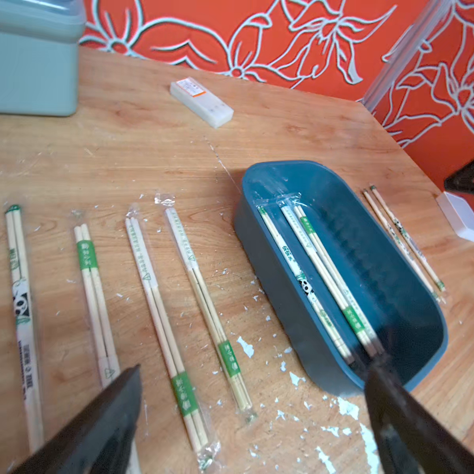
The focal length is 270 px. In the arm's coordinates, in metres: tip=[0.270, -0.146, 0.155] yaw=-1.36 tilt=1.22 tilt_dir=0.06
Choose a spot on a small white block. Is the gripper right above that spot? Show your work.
Small white block: at (203, 102)
Going straight down, the gripper lands at: (180, 430)
Error right in the picture ≈ -0.035 m (as if seen from straight overhead; perspective puts the point's pixel right of the landing spot)
Error up in the picture ≈ 0.395 m
Picture right, in the arm's axes = (cos(yaw), sin(yaw)) = (cos(-1.36), sin(-1.36)) = (0.209, -0.978)
Picture up, in the arm's axes = (-sin(yaw), cos(yaw)) = (0.978, 0.209)
Move = error right × picture right + error up × picture up = -0.035 × (0.209, -0.978) + 0.395 × (0.978, 0.209) = (0.379, 0.117) m
New position = tip + move = (0.270, -0.146) + (0.379, 0.117) = (0.649, -0.029) m
Length of the move = √(0.379² + 0.117²) = 0.397 m
Lined up (within 0.02 m)? 0.397 ≥ 0.02, so no
